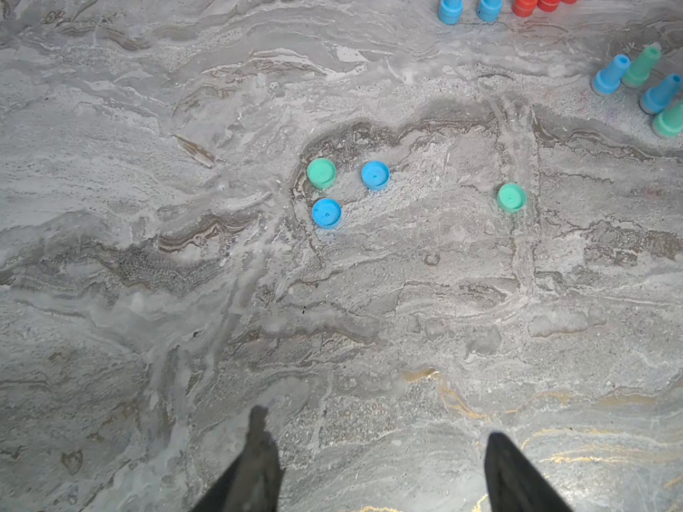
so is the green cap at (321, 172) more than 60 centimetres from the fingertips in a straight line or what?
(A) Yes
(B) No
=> B
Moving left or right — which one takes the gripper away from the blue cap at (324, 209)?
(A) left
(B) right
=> B
